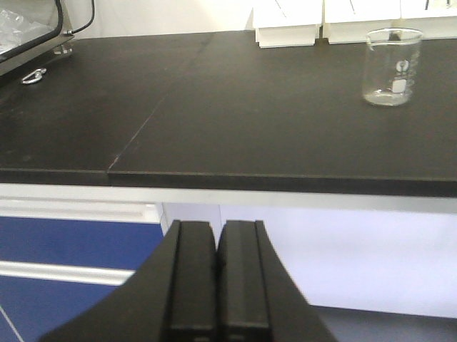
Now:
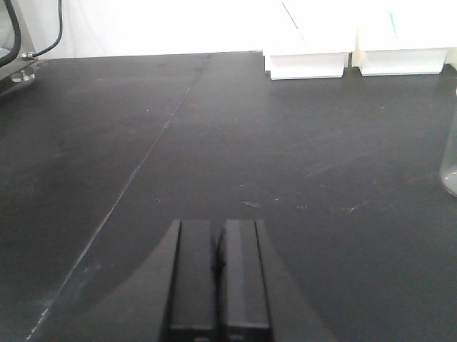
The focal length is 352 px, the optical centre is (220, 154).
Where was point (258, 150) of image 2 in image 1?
[244, 88]
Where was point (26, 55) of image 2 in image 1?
[67, 32]
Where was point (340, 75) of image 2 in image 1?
[313, 43]
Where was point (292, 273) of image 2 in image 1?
[257, 137]
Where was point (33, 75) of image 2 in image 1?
[70, 49]
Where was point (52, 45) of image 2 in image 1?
[86, 24]
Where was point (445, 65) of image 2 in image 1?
[394, 35]
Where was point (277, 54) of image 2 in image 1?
[264, 27]
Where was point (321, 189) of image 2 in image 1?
[283, 104]
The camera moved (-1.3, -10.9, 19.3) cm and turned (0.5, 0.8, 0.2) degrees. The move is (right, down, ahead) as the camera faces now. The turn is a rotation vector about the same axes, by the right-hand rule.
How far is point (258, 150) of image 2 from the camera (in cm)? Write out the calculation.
Same point in image 1: (244, 88)
Lens distortion: small
Corrected for the turn = (244, 88) rotated by (-0.5, -0.8, -0.2) degrees = (239, 91)
Disparity in y = 91 - 150 = -59 px
Pixels from centre = 91 - 154 = -63 px
Depth = (focal length * move down - pixels from centre * move ahead) / disparity = (352 * (-10.9) - (-63) * 19.3) / (-59) = (-3836.8 - (-1215.9)) / (-59) = -2620.9 / (-59) = 44.4 cm
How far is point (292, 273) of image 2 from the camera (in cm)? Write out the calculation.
Same point in image 1: (257, 137)
Lens distortion: small
Corrected for the turn = (257, 137) rotated by (-0.5, -0.8, -0.2) degrees = (252, 140)
Disparity in y = 140 - 273 = -133 px
Pixels from centre = 140 - 154 = -14 px
Depth = (focal length * move down - pixels from centre * move ahead) / disparity = (352 * (-10.9) - (-14) * 19.3) / (-133) = (-3836.8 - (-270.2)) / (-133) = -3566.6 / (-133) = 26.8 cm
